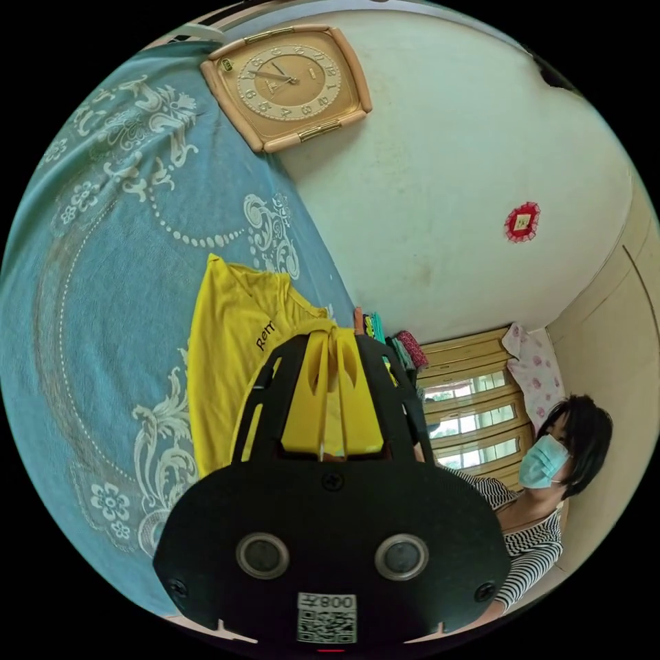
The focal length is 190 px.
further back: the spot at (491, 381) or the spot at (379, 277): the spot at (491, 381)
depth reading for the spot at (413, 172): 66 cm
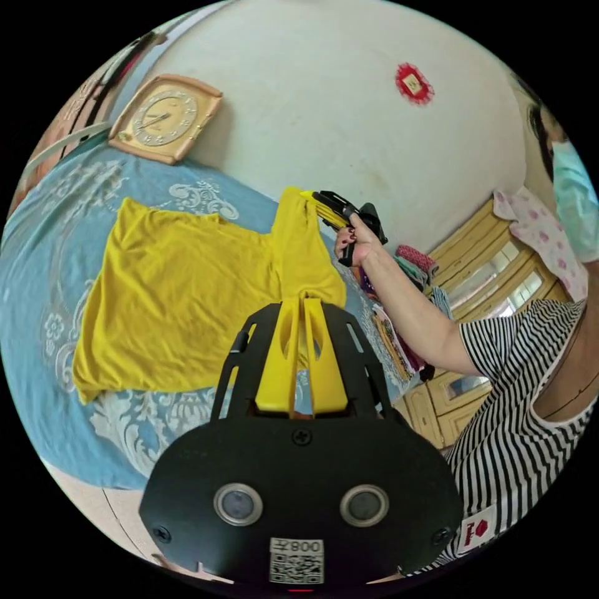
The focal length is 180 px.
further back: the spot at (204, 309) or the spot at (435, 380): the spot at (435, 380)
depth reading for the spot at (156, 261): 31 cm
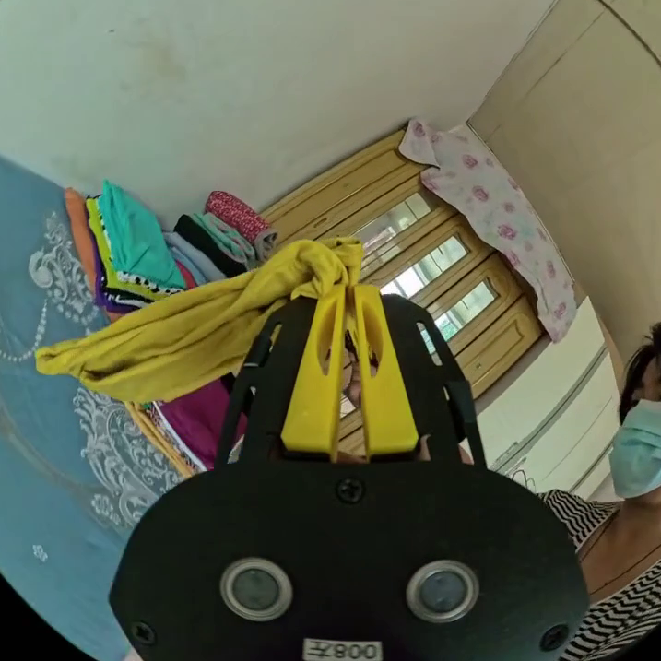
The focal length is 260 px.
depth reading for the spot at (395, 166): 182 cm
